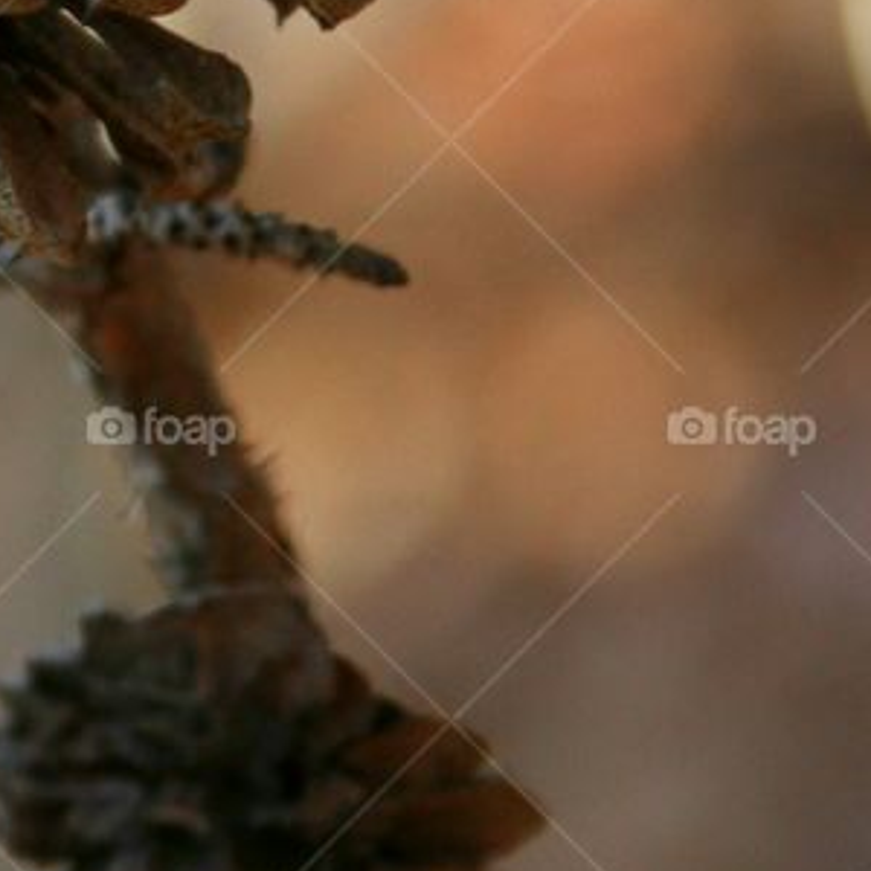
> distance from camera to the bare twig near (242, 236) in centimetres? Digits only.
26.4
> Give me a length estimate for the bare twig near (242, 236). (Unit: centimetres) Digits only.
2.0
